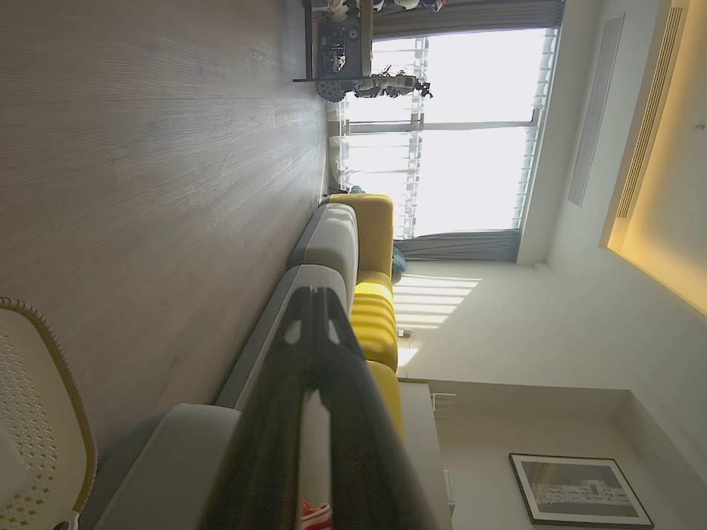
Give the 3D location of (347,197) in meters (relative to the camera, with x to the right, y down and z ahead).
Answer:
(-0.053, -0.582, 3.076)

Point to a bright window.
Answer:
(443, 148)

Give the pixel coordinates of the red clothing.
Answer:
(314, 511)

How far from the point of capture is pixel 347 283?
6.723 feet

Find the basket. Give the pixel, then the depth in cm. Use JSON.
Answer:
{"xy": [2, 390], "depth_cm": 33.9}

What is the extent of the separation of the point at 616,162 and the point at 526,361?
196.9 cm

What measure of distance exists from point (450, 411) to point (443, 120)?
9.293ft

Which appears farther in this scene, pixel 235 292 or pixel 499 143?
pixel 499 143

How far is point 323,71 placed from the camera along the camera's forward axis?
2.910 meters

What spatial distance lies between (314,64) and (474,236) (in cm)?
252.3

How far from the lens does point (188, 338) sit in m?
0.931

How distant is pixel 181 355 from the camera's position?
0.903 metres

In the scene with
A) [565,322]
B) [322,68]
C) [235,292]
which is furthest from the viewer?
[565,322]

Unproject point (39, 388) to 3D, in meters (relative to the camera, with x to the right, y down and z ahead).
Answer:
(-0.333, 0.132, 0.349)

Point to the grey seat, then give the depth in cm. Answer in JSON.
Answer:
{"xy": [172, 456], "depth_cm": 57.4}

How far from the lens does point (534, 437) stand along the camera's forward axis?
98.40 inches

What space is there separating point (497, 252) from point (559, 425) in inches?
82.45

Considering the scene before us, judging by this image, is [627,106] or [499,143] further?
[499,143]

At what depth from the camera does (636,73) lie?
9.662ft

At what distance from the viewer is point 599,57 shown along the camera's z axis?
3.340 meters

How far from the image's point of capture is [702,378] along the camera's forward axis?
2.349m
